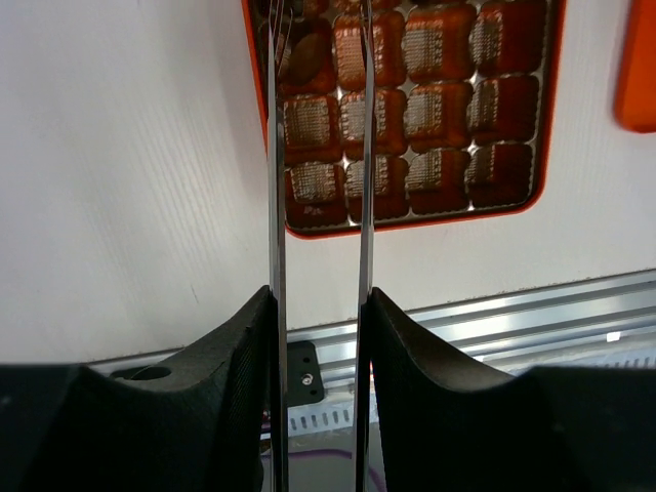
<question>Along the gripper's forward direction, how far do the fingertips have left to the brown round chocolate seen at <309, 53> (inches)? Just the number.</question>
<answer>6.7</answer>
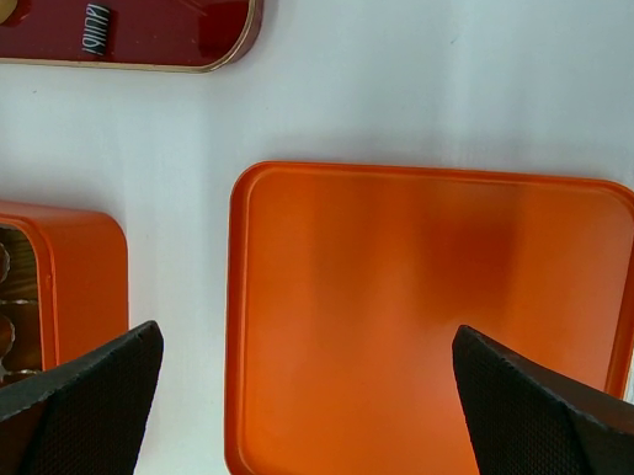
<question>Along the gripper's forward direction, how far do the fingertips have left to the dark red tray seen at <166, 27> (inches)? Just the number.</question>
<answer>7.1</answer>
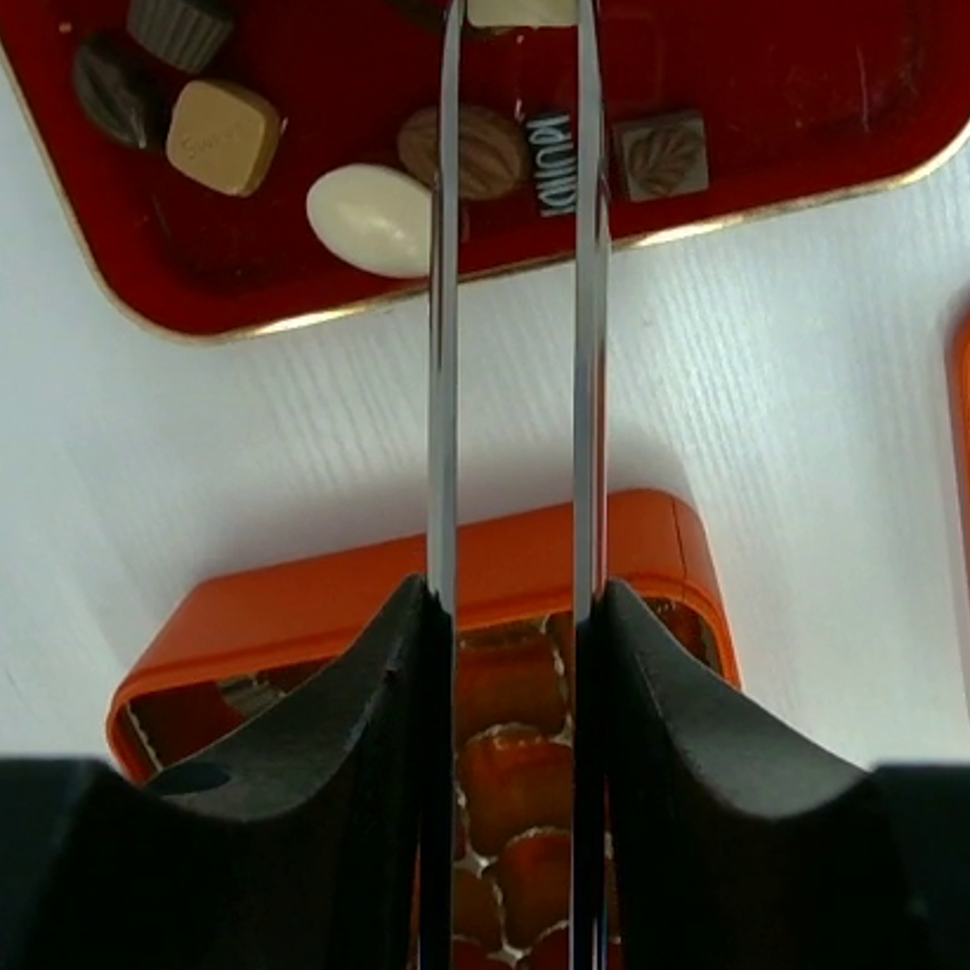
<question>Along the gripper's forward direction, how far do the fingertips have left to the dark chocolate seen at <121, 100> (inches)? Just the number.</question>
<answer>5.9</answer>
